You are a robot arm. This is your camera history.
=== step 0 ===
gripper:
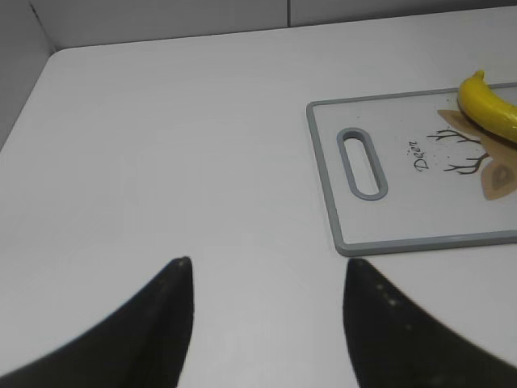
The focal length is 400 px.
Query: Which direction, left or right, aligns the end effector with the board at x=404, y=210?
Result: right
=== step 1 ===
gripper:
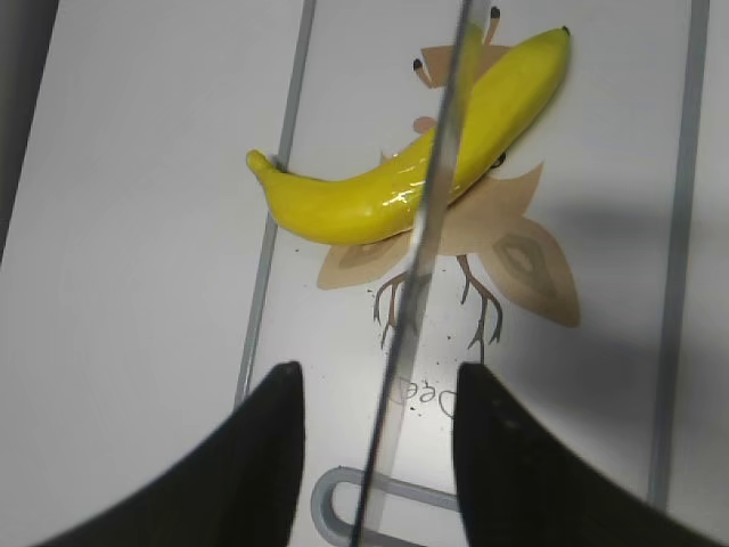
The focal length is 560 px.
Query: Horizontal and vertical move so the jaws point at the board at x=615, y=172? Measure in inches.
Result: right by 4.6 inches / up by 0.6 inches
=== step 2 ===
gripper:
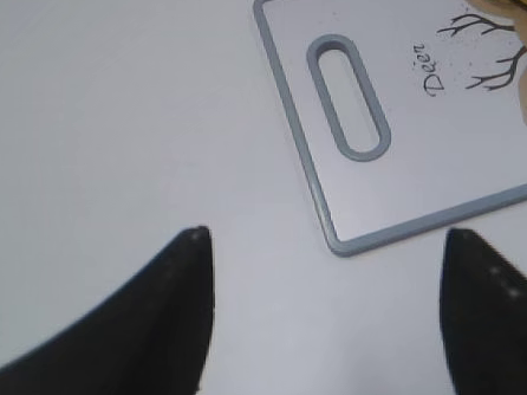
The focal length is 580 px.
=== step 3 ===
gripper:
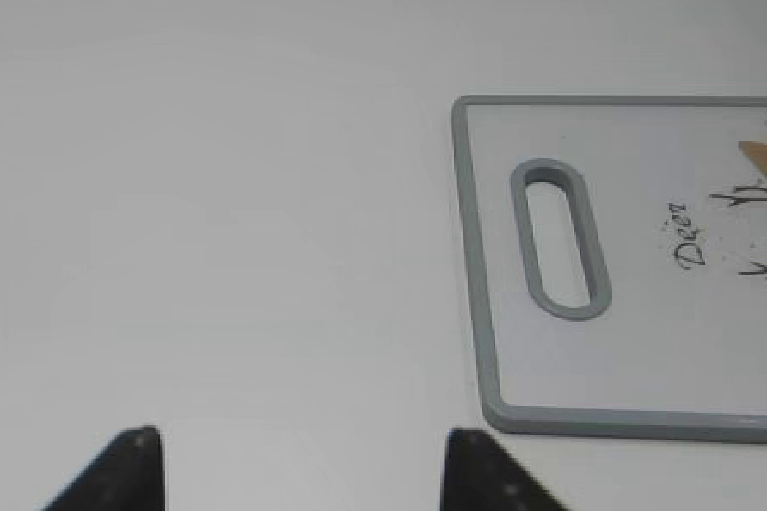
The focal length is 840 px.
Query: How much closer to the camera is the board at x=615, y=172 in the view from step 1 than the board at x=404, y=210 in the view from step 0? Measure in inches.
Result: 4.7 inches
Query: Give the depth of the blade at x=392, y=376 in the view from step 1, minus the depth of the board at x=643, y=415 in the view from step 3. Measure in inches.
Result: -3.0 inches
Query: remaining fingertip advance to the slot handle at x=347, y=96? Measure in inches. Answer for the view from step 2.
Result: about 12.0 inches
